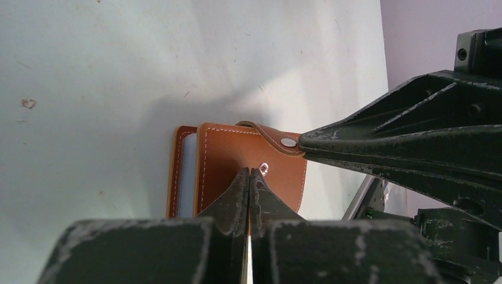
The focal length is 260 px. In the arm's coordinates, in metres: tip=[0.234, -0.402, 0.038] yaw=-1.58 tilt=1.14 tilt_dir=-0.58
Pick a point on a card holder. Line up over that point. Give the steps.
Card holder: at (243, 145)
Spot straight below the gripper: (214, 169)
Error right in the picture ≈ -0.007 m (measured parallel to the ground, though from here the point appears right of the landing spot)
Error up in the picture ≈ 0.016 m
Picture right, in the arm's axes = (cos(yaw), sin(yaw)) = (cos(-1.58), sin(-1.58)) = (-0.009, -1.000)
Picture up, in the arm's axes = (-sin(yaw), cos(yaw)) = (1.000, -0.009)
Move = error right × picture right + error up × picture up = -0.007 × (-0.009, -1.000) + 0.016 × (1.000, -0.009) = (0.016, 0.007) m
New position = tip + move = (0.234, -0.402) + (0.016, 0.007) = (0.250, -0.395) m
Distance to move = √(0.016² + 0.007²) = 0.017 m
Already lined up (within 0.02 m)? 0.017 < 0.02, so yes
